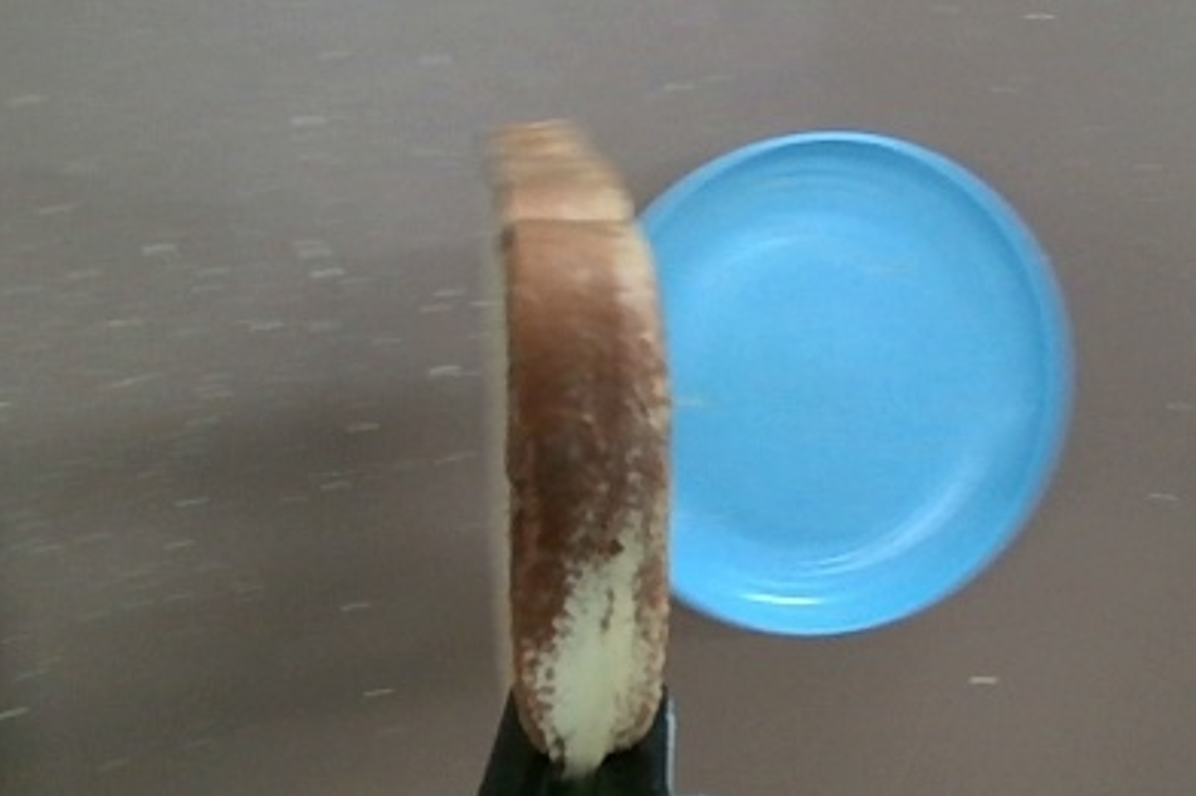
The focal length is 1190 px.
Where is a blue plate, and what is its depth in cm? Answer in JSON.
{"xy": [864, 306], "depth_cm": 47.8}
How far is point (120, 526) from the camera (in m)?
0.431
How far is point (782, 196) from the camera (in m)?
0.462
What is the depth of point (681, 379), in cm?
46.5
